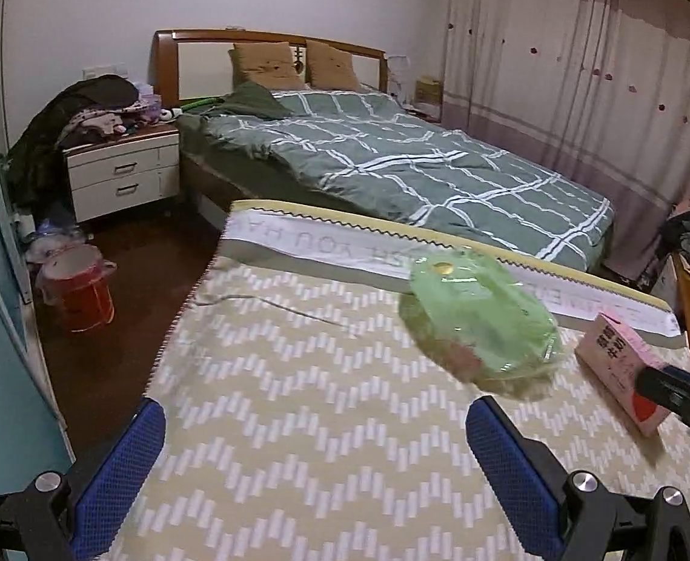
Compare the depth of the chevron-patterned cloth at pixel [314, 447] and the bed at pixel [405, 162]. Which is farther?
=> the bed
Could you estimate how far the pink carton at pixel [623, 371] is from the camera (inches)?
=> 10.6 inches, roughly.
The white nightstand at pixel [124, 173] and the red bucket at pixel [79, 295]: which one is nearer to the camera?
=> The red bucket, it seems.
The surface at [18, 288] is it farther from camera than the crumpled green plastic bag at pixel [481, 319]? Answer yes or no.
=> Yes.
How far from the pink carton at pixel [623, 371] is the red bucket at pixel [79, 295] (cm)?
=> Straight line: 136.1 centimeters.
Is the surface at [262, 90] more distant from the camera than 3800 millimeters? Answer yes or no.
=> No.
